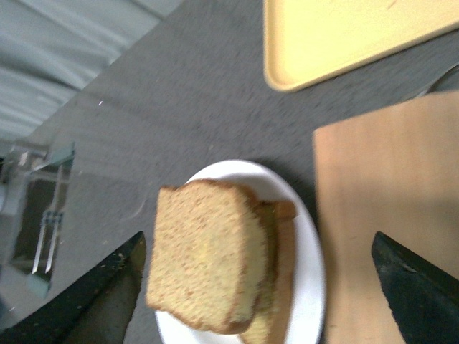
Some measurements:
- Is the target, the plate near x=271, y=188, left or right of where the fingers are?
= right
- How far does the TCP still need to travel forward to reach the level of the plate near x=271, y=188? I need it in cm. No need to be exact. Leave out the unit.
= 11
